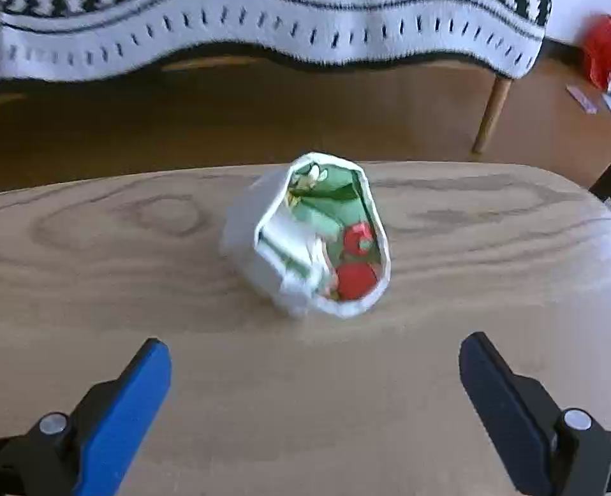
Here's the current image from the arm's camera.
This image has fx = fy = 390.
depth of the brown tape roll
I'd need a view that shows the brown tape roll, and this one doesn't.

